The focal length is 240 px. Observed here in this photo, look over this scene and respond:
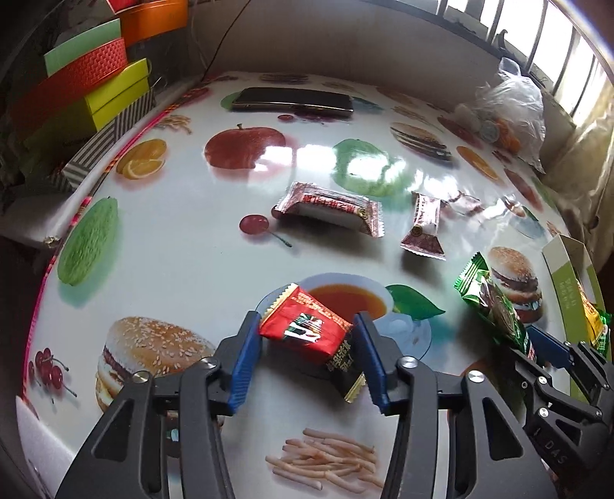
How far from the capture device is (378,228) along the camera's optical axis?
0.513 feet

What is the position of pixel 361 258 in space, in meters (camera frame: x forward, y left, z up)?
(0.154, -0.038, -0.001)

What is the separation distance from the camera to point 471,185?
223mm

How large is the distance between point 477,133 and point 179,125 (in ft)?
1.700

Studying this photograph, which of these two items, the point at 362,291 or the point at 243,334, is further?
the point at 362,291

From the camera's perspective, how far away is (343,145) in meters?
0.223

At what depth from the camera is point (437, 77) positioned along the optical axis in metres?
0.340

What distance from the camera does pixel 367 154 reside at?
0.722 feet

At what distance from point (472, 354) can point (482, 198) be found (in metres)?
0.188

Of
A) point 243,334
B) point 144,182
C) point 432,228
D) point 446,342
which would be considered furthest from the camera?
point 144,182

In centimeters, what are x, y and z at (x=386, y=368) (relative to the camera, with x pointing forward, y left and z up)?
(7.2, -2.8, -3.8)

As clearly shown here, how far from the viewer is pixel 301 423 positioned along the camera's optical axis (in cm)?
10.1

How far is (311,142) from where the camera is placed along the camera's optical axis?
0.221 m

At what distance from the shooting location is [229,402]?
0.205 ft

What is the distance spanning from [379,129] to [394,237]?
17.6 centimetres

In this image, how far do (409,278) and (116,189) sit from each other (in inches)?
10.57

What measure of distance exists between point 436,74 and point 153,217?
0.576 metres

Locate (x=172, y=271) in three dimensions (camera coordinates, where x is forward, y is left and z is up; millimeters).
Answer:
(136, 86, -9)

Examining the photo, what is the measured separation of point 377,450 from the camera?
94 millimetres

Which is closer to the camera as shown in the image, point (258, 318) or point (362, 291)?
point (258, 318)

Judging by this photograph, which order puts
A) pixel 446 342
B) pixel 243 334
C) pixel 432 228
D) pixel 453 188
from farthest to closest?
pixel 453 188, pixel 432 228, pixel 446 342, pixel 243 334

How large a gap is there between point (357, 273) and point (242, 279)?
0.072m

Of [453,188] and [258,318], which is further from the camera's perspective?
[453,188]
